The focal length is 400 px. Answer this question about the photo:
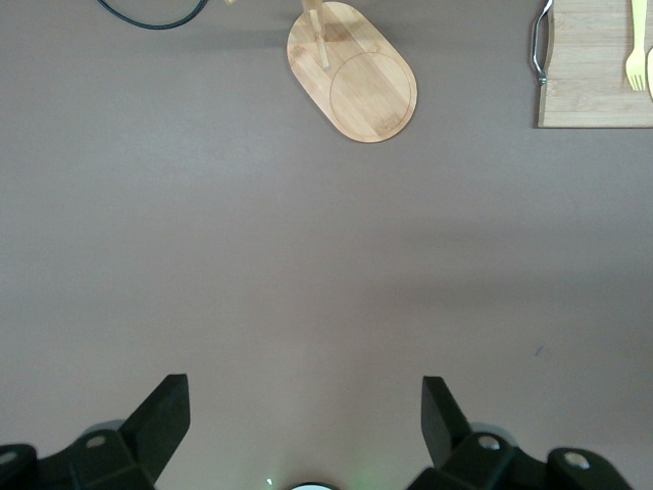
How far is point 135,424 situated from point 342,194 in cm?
52.5

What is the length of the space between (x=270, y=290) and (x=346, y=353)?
6.48 inches

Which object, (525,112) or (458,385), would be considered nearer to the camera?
(525,112)

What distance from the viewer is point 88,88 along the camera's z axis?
597 mm

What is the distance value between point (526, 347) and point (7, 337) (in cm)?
87.6

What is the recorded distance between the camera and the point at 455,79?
58.6 cm

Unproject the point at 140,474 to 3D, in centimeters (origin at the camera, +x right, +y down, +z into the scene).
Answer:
(-4.2, 5.0, 8.7)

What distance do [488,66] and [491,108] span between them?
2.37 inches

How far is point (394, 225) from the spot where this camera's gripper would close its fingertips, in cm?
48.4

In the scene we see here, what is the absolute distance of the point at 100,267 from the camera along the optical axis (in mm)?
644

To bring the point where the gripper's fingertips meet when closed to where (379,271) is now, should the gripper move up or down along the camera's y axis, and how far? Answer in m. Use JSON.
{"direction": "up", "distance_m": 0.028}

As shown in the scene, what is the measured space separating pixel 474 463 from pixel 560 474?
0.75 inches

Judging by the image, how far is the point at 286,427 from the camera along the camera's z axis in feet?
2.251

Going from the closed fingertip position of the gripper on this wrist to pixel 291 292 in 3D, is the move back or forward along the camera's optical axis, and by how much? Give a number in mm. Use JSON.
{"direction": "forward", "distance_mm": 481}

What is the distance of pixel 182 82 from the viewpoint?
0.594 m

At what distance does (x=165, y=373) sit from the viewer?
2.208ft

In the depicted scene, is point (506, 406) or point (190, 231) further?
point (506, 406)

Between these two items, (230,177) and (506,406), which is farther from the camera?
(506,406)

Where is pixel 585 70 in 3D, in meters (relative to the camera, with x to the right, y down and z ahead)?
(0.368, -0.257, 0.565)

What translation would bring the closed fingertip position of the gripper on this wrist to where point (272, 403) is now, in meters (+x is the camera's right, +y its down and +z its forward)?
(-0.087, 0.203, 0.515)

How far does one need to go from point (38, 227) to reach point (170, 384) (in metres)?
0.650

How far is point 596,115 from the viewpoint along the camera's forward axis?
576 millimetres

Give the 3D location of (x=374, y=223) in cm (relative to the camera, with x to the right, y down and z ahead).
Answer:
(7.1, -4.2, 62.4)

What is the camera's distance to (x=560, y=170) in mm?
606

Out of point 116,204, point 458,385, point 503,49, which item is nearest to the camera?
point 503,49

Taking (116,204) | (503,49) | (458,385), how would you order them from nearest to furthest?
1. (503,49)
2. (116,204)
3. (458,385)

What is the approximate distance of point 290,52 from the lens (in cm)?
57.5
